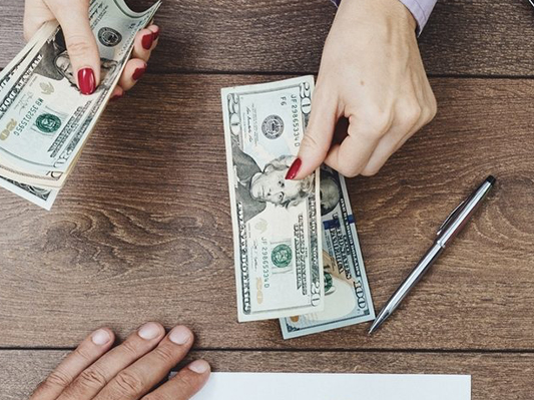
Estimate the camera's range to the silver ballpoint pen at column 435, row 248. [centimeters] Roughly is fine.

71 cm.

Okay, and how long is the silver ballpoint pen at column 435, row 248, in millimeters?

133 mm.

